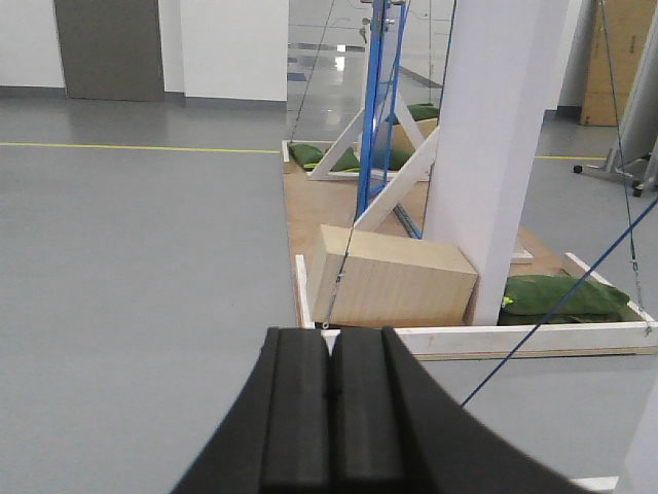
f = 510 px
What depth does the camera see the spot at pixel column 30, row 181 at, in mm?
about 2842 mm
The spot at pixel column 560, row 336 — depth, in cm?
about 161.5 cm
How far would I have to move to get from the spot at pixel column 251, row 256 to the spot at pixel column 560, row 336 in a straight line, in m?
about 1.213 m
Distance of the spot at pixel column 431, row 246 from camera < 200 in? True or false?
true
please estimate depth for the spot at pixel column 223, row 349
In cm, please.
about 157.5 cm
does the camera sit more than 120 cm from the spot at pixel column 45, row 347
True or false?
true
